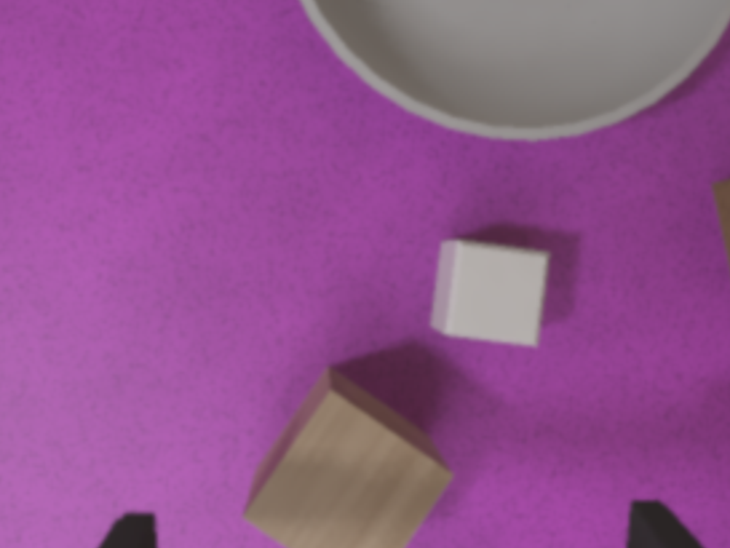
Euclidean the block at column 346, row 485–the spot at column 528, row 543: 3.0 inches.
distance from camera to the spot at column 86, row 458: 8.2 inches.
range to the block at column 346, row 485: 6.9 inches.
